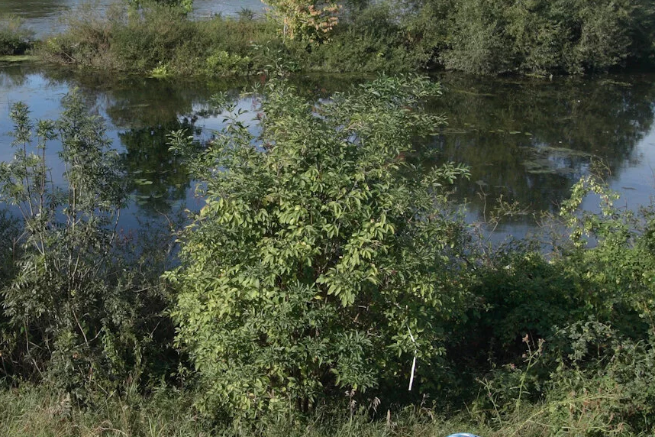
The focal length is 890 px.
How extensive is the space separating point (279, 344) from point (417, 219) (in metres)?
1.97

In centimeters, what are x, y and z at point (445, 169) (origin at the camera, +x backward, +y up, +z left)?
(-886, 47, -111)

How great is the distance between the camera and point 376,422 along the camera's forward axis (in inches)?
317

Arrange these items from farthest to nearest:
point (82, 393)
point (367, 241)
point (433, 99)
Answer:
point (433, 99)
point (82, 393)
point (367, 241)

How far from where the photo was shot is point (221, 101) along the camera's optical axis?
32.7ft

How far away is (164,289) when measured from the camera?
35.8ft

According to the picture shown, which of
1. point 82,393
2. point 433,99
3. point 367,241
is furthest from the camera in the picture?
point 433,99

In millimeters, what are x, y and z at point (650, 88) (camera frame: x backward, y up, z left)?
(-42369, 5816, -14235)

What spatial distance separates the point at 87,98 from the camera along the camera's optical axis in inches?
1303

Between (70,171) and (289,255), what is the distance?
15.3 feet

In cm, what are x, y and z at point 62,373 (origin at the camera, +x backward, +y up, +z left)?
(-1002, -180, 307)

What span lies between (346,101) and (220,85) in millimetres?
30742

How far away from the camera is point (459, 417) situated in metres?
8.59

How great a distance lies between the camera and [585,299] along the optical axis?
10806 mm

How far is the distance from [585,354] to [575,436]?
178 cm

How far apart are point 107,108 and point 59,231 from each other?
2334 cm

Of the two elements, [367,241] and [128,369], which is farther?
[128,369]

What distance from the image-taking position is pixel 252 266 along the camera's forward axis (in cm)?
783

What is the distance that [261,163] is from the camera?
813cm

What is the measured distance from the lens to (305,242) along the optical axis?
7.59 metres

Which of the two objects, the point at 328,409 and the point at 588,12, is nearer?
the point at 328,409

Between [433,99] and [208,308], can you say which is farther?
[433,99]

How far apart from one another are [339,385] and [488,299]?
11.3 feet
